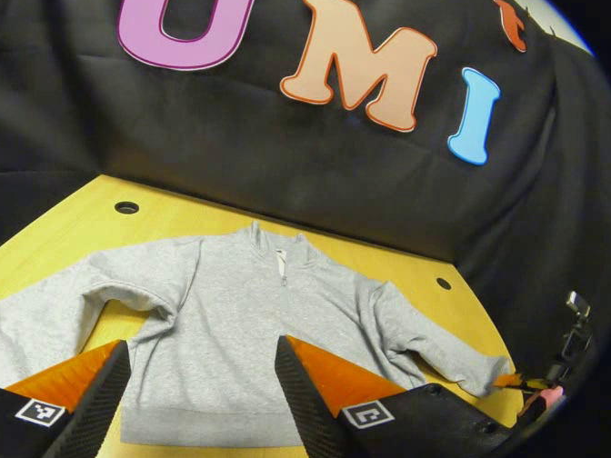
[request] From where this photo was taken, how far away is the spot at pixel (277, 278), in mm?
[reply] 514 millimetres from the camera.
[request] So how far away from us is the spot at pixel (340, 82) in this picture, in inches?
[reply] Its depth is about 20.9 inches.
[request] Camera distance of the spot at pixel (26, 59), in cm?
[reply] 30.3 centimetres, roughly.
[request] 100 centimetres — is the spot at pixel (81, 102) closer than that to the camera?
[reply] Yep
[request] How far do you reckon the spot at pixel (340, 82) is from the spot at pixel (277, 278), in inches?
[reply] Roughly 18.0 inches in a straight line.
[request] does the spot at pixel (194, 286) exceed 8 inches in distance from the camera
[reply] Yep
